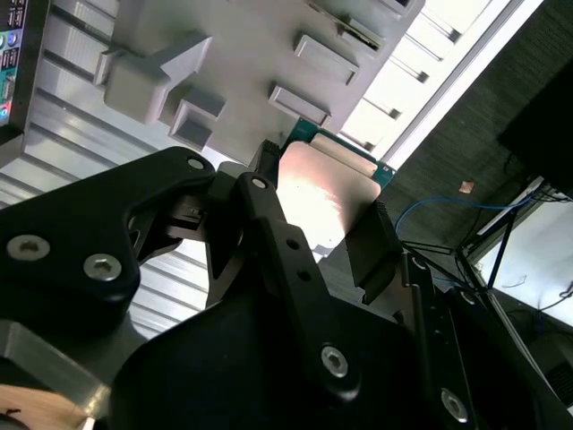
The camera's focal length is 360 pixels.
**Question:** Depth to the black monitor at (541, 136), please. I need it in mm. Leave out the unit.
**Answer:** 1071

